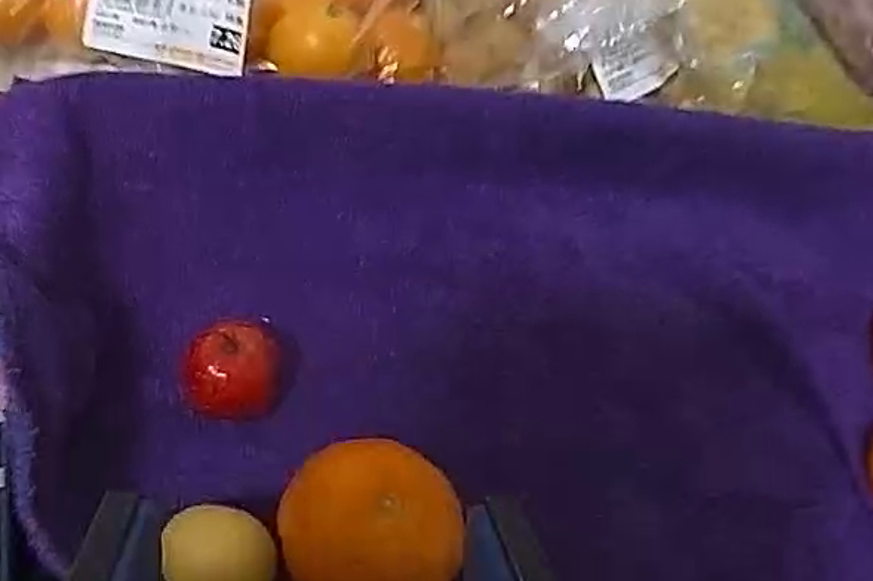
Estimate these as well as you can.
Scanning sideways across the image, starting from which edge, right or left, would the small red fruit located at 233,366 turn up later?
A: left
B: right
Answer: B
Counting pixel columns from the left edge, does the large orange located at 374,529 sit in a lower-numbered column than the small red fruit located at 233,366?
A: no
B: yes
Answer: A
